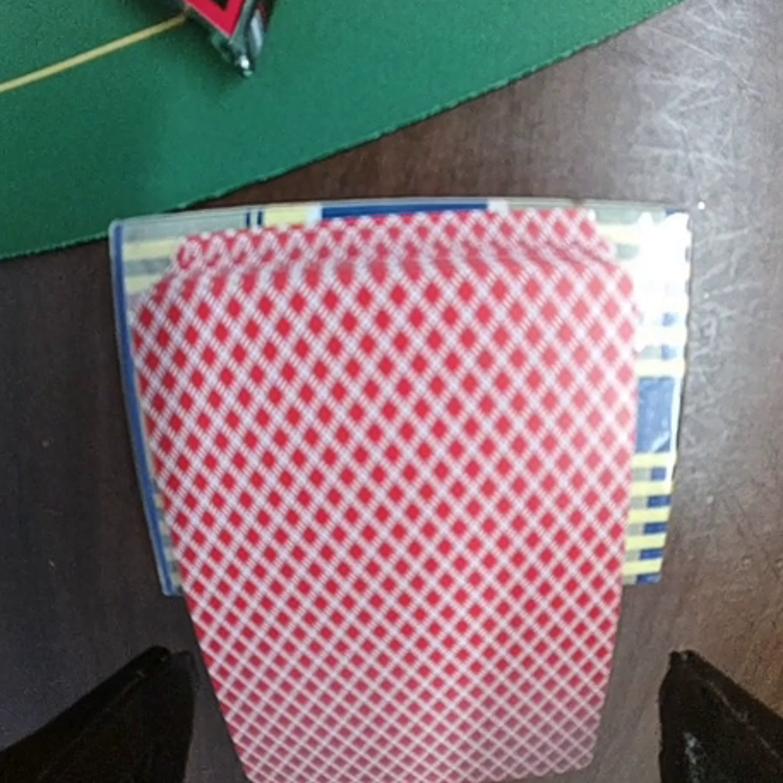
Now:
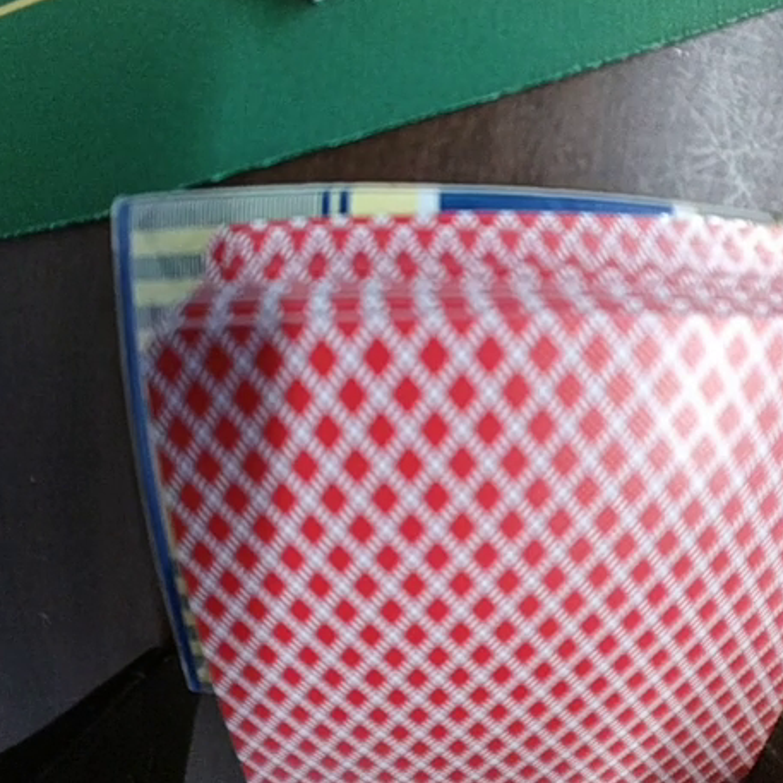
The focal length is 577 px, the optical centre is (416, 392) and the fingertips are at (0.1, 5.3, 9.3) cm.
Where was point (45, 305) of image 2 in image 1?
[58, 304]
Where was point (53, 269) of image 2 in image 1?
[65, 276]
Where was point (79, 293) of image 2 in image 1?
[85, 293]
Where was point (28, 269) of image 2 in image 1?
[45, 276]
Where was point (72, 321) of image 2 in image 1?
[80, 314]
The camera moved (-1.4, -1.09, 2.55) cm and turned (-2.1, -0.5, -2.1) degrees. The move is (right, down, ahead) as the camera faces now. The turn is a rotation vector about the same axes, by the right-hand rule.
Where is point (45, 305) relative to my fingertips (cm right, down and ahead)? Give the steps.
Same point in image 1: (58, 304)
Lens distortion: too large to triangulate
Depth ≈ 7.5 cm
Right of the camera ≈ -5.7 cm
Down from the camera ≈ -1.3 cm
From the fingertips = (right, down, depth) − fingertips = (-5.7, -1.3, 7.5) − (0.1, 5.3, 9.3) = (-5.8, -6.6, -1.8) cm
Would the fingertips close on that exact spot? no
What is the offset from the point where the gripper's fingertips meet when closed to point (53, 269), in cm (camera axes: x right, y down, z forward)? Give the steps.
Same point in image 1: (65, 276)
Lens distortion: too large to triangulate
Depth ≈ 7.3 cm
Right of the camera ≈ -5.4 cm
Down from the camera ≈ -1.8 cm
From the fingertips = (right, down, depth) − fingertips = (-5.4, -1.8, 7.3) − (0.1, 5.3, 9.3) = (-5.5, -7.1, -2.0) cm
Would the fingertips close on that exact spot? no
